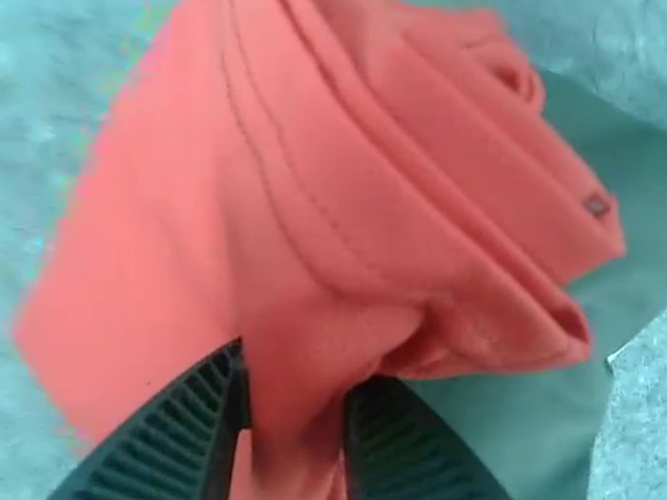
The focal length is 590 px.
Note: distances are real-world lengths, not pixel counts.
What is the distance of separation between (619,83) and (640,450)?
0.487 feet

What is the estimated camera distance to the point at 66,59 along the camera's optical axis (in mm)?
197

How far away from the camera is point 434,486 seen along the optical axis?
0.292 feet

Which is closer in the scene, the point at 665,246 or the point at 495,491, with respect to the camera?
the point at 495,491

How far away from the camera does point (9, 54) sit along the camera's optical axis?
0.195 meters

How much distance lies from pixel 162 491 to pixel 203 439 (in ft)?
0.043

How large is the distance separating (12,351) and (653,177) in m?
0.231

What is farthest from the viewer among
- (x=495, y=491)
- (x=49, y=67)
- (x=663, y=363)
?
(x=663, y=363)

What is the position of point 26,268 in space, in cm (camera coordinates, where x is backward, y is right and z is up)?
(-21.0, -11.0, -0.7)

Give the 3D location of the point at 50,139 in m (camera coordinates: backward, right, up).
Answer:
(-0.202, -0.097, 0.038)

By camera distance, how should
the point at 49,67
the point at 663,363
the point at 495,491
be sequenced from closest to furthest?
1. the point at 495,491
2. the point at 49,67
3. the point at 663,363

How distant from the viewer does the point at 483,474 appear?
91mm

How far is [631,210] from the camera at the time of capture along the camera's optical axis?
198 mm

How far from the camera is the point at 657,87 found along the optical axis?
21.7cm

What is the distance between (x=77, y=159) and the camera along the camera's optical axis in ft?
0.667

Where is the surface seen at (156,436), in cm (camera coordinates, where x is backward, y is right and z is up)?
(-9.6, -2.9, -3.0)

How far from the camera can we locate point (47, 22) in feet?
0.638

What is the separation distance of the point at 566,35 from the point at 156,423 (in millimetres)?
186

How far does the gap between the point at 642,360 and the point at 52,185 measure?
0.234m

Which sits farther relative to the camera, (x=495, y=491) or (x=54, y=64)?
(x=54, y=64)

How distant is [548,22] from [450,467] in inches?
6.66

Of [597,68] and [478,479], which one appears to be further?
[597,68]

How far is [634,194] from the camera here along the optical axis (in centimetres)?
19.8
